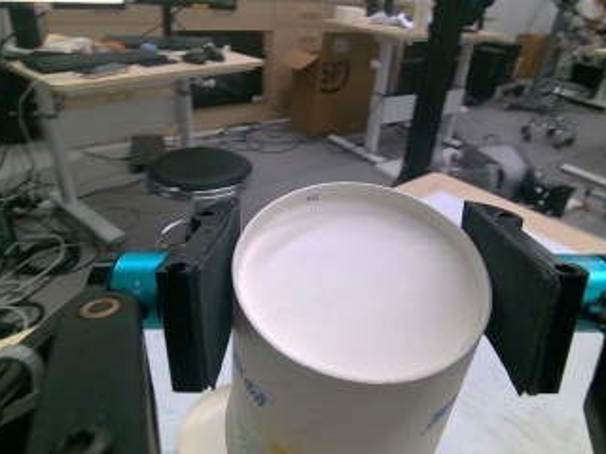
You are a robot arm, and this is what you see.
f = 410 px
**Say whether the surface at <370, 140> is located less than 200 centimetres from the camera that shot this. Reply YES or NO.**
NO

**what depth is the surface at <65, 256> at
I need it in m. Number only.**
1.490

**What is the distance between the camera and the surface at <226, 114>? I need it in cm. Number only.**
277.1

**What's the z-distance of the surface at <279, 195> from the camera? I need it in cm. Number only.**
205.5

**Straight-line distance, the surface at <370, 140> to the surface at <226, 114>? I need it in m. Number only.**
0.991

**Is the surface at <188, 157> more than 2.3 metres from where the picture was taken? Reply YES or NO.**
NO

